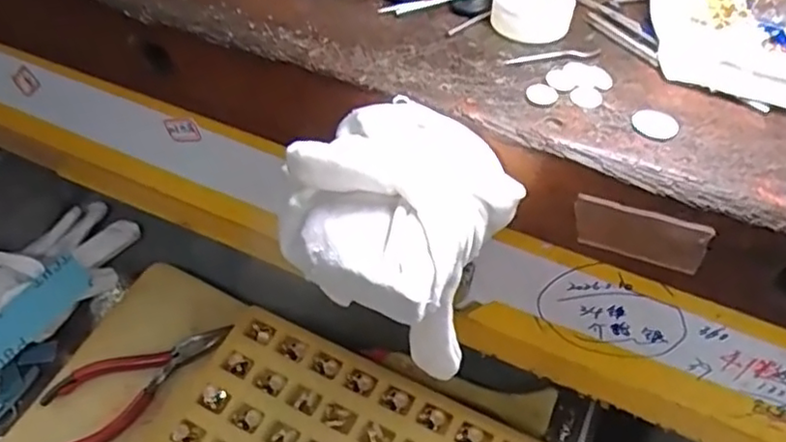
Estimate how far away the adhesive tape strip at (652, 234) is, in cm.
22.2
